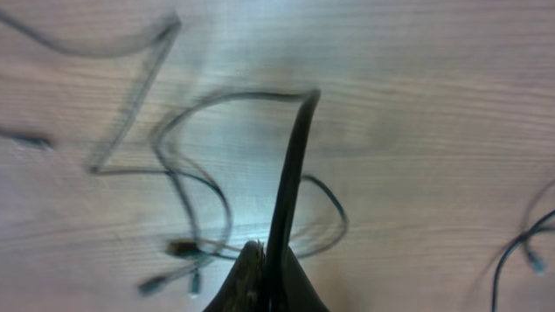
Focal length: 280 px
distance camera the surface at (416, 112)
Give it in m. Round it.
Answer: 0.28 m
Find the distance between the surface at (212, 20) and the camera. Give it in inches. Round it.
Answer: 10 in
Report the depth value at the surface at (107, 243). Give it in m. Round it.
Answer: 0.33 m
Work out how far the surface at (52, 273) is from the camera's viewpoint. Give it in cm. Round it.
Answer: 35 cm
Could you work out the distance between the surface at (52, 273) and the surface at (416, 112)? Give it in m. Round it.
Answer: 0.47 m
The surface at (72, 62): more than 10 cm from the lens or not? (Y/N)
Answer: Y
